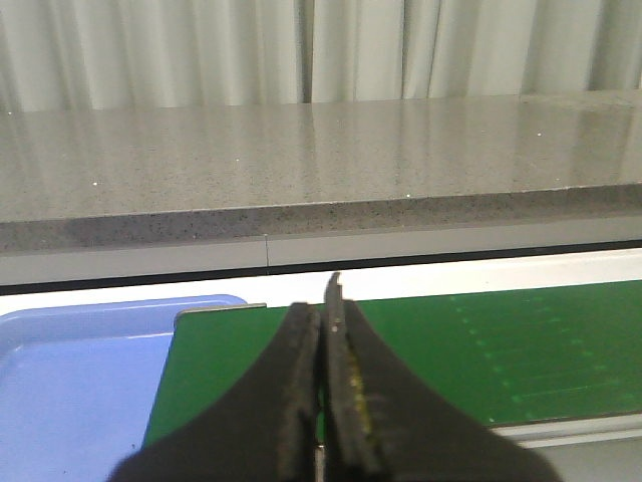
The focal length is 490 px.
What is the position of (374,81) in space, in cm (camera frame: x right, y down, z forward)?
(12.0, -31.2, 112.3)

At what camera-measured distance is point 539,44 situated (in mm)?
1157

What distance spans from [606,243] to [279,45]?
744 mm

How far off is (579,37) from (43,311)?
119.4cm

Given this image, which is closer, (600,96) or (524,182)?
(524,182)

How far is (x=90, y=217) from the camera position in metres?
0.560

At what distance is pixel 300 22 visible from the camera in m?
1.063

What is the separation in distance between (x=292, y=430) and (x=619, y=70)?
1375mm

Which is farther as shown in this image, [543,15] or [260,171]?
[543,15]

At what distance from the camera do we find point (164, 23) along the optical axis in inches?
39.68

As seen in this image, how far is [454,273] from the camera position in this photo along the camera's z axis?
23.98 inches

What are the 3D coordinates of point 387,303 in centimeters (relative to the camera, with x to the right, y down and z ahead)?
(5.8, 7.5, 43.6)

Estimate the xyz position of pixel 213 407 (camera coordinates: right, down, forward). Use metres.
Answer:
(-0.016, 0.028, 0.073)

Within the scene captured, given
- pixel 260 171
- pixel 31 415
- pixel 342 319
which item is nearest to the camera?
pixel 342 319

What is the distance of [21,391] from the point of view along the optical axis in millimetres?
441

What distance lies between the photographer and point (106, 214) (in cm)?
56.4

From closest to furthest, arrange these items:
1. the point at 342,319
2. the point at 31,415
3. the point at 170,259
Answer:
the point at 342,319 < the point at 31,415 < the point at 170,259

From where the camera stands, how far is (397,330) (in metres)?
0.401

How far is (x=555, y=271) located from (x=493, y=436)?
0.603 m

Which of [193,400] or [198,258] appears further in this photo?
[198,258]

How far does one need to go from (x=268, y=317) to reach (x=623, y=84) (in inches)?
46.02

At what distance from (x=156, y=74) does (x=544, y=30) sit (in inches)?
34.67

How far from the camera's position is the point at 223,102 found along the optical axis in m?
1.116
